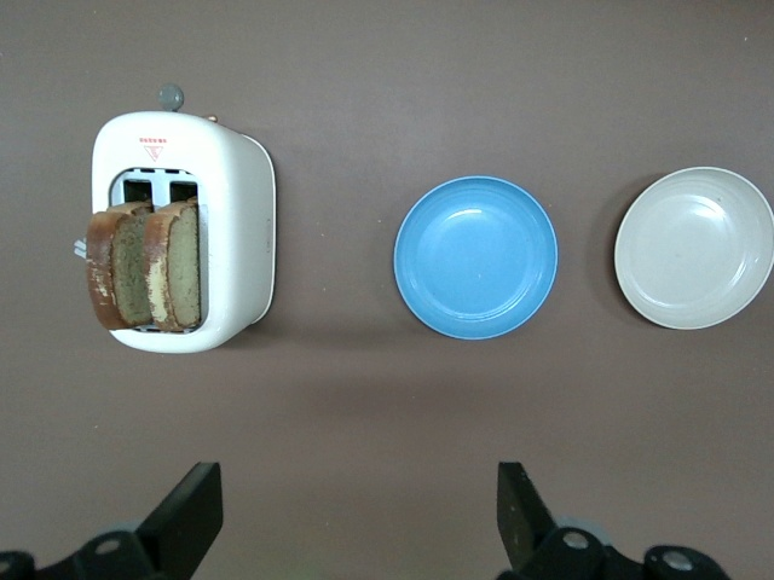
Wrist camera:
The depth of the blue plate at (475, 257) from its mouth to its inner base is 1.6 centimetres.
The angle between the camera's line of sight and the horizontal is 81 deg.
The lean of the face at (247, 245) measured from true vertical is 1 deg.
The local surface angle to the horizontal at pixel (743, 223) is 10 deg.
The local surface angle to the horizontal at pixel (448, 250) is 1 deg.
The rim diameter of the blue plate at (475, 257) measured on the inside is 18.7 centimetres.
